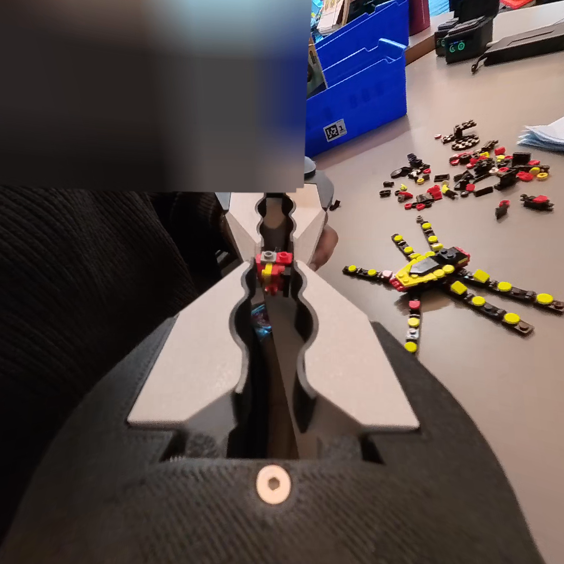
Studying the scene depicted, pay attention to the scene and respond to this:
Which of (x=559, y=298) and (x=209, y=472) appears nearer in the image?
(x=209, y=472)

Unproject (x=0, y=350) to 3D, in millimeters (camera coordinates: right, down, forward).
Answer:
(-141, 34, 137)

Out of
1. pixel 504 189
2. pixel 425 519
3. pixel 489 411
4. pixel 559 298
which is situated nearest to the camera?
pixel 425 519

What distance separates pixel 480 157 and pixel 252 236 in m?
0.336

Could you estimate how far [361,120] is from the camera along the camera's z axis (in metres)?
0.554

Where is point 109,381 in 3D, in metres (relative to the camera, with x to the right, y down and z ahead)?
(-0.045, 0.025, 0.071)

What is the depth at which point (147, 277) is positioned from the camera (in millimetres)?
253

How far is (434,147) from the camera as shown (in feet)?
1.390

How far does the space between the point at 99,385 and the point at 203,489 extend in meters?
0.041

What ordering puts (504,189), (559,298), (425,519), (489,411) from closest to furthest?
(425,519)
(489,411)
(559,298)
(504,189)

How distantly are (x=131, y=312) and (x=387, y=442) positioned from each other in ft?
0.724

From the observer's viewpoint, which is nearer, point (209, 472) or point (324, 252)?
point (209, 472)

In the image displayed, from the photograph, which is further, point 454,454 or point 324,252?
point 324,252

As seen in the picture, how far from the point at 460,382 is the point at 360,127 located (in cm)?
52.5

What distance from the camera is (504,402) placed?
17.6 cm

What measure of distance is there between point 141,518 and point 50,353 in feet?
0.524

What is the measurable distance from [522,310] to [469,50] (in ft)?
2.151

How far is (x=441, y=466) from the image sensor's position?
2.22 inches

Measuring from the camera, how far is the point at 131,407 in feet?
0.213

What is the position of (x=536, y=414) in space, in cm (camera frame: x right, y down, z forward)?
(14.5, 7.6, 16.6)

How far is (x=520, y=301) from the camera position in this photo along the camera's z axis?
0.215m

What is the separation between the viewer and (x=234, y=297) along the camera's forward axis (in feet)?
0.340

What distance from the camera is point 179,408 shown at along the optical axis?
0.065 m
